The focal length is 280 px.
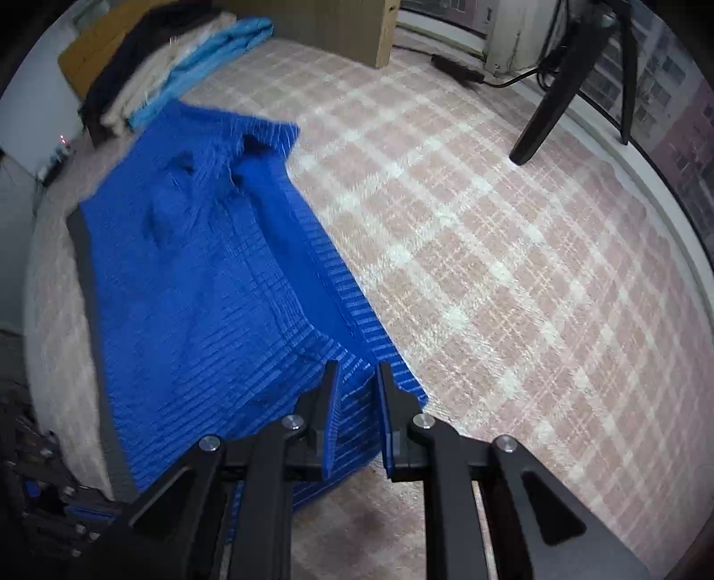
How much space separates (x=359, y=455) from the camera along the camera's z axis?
11.7 cm

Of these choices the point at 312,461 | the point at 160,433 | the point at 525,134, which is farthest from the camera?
the point at 525,134

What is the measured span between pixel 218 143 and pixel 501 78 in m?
0.305

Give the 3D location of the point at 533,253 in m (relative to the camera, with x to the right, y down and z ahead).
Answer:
(0.114, -0.026, 0.149)

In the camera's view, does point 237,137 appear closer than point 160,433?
No

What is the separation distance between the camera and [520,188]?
163mm

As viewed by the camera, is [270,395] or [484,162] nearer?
[270,395]

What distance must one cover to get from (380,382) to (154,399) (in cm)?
13.8

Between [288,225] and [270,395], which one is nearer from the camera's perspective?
[270,395]

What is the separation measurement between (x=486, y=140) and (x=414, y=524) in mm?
270

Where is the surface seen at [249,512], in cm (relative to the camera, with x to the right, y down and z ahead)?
(-2.3, 4.8, 4.2)

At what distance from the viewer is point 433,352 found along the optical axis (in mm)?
139

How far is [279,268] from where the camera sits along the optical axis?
6.00 inches

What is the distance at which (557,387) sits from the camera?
12.5 cm

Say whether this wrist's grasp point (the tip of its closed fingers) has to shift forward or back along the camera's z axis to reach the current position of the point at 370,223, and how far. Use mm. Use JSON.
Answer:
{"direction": "forward", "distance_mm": 34}

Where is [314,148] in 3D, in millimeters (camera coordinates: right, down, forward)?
(-32, -110, 186)

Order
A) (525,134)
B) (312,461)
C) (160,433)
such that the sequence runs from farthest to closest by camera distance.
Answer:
(525,134), (160,433), (312,461)

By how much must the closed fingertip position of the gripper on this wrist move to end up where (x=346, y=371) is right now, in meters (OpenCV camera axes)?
(-0.006, 0.000, -0.001)

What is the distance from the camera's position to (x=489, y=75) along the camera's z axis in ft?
0.687

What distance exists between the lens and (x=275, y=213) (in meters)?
0.163

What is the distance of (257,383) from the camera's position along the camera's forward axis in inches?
5.14

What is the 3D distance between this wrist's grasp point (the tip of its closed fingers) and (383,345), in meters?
0.017

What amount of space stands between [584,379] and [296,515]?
194 millimetres

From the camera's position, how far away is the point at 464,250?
6.04 inches

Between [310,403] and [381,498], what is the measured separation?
8.5 cm

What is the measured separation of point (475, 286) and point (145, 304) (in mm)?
209

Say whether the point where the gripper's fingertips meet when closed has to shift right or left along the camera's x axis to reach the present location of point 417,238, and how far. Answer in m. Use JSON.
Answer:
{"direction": "right", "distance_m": 0.035}
